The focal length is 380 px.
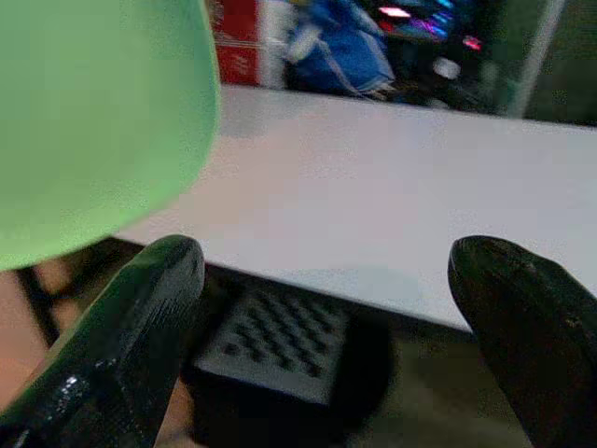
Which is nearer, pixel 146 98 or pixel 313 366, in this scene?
pixel 146 98

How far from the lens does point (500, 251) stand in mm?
85

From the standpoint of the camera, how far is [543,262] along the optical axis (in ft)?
0.255

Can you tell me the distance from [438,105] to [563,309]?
1.106 meters

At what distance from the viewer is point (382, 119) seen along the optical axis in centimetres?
79.4

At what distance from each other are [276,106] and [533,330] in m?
0.769

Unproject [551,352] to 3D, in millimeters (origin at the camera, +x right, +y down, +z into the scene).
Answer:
(45, 23, 66)

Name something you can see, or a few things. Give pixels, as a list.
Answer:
- plate [94, 120]

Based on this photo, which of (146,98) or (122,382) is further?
(146,98)

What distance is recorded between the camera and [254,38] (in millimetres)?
896

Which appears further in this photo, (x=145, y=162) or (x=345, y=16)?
(x=345, y=16)

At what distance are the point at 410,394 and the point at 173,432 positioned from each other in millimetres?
574

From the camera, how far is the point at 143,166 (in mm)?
213

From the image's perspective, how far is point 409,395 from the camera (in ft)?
3.075

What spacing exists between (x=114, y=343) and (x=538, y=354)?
0.075 meters

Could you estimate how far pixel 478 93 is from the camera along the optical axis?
1.018 m

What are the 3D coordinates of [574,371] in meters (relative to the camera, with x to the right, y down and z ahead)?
(0.046, 0.025, 0.062)

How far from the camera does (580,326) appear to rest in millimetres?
62
